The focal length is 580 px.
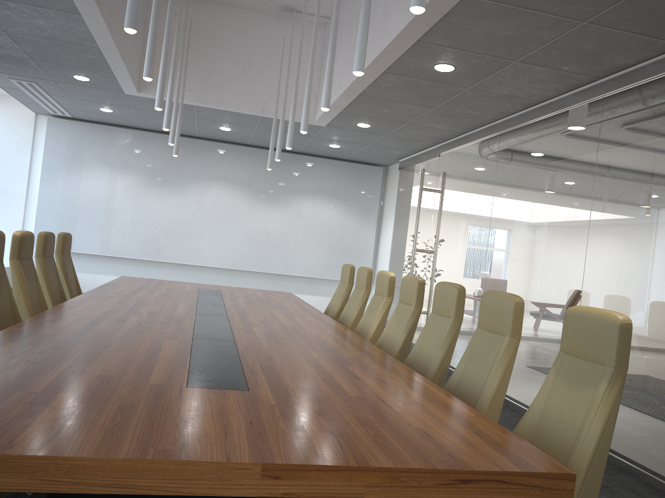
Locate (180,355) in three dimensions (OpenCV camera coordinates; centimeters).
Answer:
(-80, 56, 304)

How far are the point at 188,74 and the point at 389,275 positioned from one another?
4691mm

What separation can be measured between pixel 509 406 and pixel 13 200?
947cm

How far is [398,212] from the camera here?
11.2 meters

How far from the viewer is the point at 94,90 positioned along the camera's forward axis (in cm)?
848

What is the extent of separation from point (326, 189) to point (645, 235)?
303 inches

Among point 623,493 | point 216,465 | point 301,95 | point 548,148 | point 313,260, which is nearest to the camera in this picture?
point 216,465

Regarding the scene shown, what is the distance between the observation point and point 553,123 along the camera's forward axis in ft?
20.9

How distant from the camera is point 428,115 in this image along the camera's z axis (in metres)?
7.68

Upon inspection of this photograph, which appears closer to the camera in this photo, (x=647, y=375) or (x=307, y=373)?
(x=307, y=373)

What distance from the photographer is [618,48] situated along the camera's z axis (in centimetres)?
483

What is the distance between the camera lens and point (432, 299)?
9110mm

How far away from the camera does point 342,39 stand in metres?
7.43

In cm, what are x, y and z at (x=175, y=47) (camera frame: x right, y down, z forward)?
(-168, -216, 614)

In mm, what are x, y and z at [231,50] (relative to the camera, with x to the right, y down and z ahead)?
(-1498, -2953, 8545)

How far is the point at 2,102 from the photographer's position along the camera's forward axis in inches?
423

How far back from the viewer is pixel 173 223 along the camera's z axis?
11292 millimetres

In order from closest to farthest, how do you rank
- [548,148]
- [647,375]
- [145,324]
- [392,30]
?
1. [145,324]
2. [647,375]
3. [392,30]
4. [548,148]

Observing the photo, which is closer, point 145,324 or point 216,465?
point 216,465

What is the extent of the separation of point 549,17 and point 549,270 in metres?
2.74

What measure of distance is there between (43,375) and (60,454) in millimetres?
900

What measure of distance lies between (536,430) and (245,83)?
275 inches
